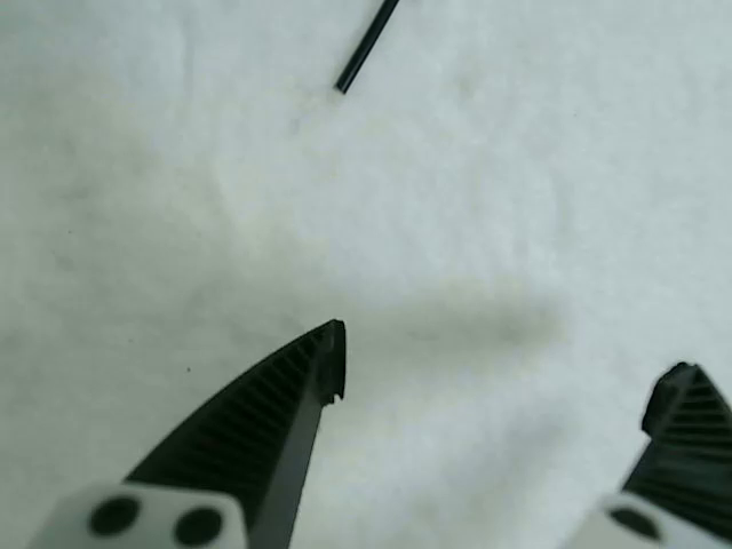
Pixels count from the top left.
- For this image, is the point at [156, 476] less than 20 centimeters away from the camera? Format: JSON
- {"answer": true}
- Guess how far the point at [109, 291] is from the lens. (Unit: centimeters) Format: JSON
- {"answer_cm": 14.4}
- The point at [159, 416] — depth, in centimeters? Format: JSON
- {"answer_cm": 14.4}
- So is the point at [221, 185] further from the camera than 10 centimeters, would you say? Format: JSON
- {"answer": true}
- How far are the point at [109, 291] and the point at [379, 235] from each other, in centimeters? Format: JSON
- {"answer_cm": 7.6}
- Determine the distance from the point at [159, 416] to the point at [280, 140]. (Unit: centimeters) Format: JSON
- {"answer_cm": 8.3}
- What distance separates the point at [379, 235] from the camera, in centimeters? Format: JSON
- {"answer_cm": 14.2}
